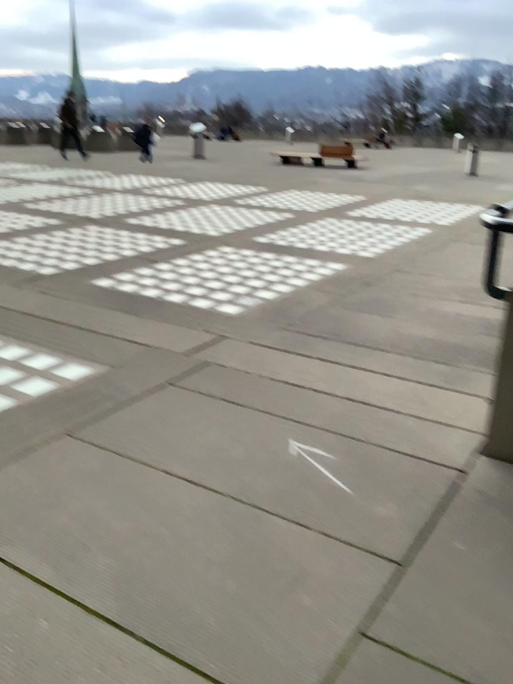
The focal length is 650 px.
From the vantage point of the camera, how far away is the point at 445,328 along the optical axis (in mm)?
4471

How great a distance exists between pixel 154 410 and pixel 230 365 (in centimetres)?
69

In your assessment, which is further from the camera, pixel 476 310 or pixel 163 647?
pixel 476 310

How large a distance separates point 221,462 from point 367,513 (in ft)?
2.25

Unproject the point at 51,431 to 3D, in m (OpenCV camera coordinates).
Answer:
(-0.96, 0.42, 3.02)

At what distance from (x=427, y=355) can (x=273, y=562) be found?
2.22 meters

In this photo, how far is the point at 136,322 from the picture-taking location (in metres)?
4.36

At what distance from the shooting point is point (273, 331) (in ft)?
14.3

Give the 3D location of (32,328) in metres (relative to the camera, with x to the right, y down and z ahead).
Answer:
(-1.44, -0.09, 4.19)

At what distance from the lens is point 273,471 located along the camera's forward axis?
2755 mm

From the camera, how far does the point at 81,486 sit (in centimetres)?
262

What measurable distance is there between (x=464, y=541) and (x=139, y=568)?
1155 millimetres

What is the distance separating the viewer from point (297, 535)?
7.66 ft

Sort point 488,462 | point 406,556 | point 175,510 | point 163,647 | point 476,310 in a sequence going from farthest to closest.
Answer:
point 476,310 → point 488,462 → point 175,510 → point 406,556 → point 163,647

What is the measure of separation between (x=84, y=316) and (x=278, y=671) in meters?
3.11

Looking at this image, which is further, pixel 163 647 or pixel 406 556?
pixel 406 556

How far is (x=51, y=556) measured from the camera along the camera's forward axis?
2.18 m

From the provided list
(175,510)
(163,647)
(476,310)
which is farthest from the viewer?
(476,310)

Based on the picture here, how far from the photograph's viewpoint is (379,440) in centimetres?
306

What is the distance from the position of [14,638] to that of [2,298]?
3.20 m

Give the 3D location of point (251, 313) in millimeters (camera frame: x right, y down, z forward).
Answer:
(-34, -203, 4628)

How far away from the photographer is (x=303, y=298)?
4966 mm
